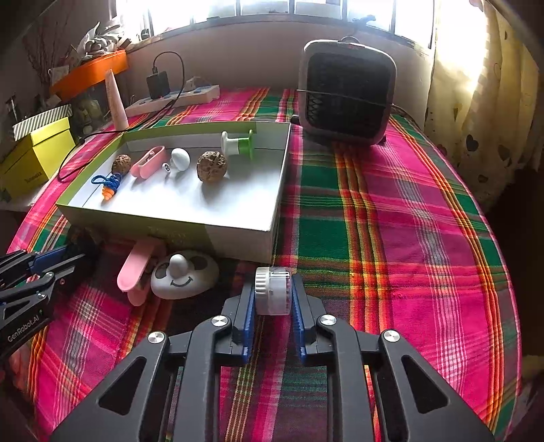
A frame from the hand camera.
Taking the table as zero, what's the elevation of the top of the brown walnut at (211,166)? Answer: approximately 0.028 m
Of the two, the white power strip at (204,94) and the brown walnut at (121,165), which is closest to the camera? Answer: the brown walnut
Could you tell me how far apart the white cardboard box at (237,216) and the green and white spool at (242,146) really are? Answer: approximately 0.077 m
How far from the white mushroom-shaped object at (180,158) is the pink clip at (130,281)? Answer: approximately 0.135 m
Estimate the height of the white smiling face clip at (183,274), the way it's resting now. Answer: approximately 0.026 m
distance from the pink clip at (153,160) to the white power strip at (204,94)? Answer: approximately 0.256 m
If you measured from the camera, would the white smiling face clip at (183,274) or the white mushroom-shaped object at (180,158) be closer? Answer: the white smiling face clip
